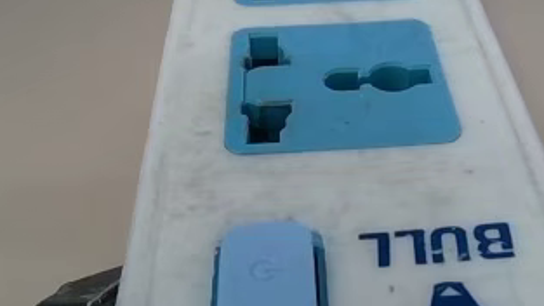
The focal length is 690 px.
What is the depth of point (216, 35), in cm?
11.7
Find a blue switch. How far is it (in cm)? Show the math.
Position in the image: (265, 305)
Endpoints: (216, 293), (317, 293)
Apparent span = 317 - 216 = 101 px
True span: about 1.1 cm
Distance = focal length * true span / apparent span = 690 * 1.1 / 101 = 7.5 cm
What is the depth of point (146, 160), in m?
0.096
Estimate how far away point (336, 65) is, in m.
0.107
